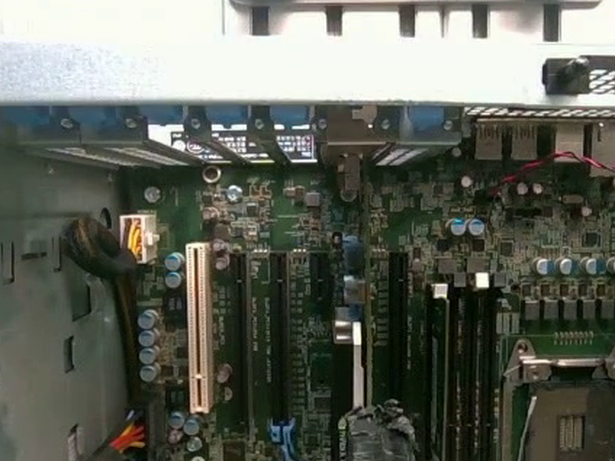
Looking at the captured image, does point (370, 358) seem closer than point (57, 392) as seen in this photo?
No

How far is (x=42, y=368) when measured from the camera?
220mm

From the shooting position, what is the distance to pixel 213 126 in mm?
189

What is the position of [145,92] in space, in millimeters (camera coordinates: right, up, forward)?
(-40, 35, 148)

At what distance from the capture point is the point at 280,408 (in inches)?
11.67

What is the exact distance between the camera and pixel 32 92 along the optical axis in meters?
0.148

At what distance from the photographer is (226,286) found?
0.298 metres

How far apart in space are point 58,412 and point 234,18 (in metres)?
0.212

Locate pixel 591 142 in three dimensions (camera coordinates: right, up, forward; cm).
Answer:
(13.4, 4.2, 26.1)

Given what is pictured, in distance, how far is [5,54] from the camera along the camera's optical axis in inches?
5.78

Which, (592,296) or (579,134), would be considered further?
(592,296)

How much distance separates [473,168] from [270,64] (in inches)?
6.84

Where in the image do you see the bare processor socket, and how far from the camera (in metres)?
(569,426), 0.293 metres

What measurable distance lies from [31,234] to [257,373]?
0.443 ft

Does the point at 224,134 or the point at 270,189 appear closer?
the point at 224,134

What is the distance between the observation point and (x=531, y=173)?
28.9 centimetres

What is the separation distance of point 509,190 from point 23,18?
27.1 centimetres

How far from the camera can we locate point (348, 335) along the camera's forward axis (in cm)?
22.5
